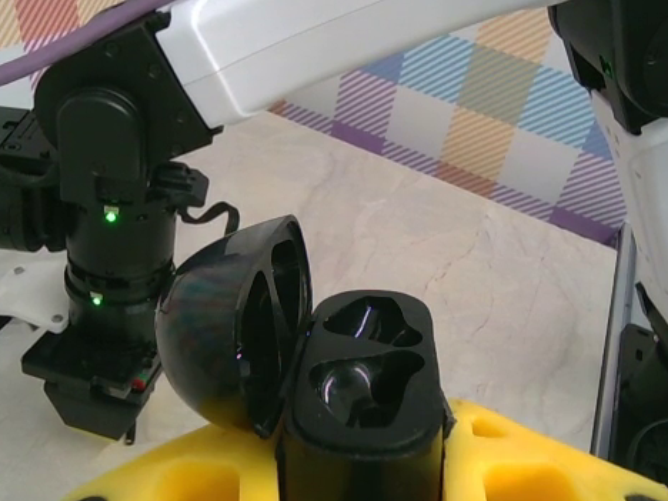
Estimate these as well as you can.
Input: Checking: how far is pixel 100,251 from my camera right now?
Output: 29 cm.
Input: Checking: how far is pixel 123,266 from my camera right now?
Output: 30 cm.
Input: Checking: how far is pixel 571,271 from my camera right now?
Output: 63 cm.
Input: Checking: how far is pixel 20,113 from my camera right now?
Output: 29 cm.
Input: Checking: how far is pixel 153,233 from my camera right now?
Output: 30 cm.
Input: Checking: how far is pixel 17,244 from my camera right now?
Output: 29 cm.
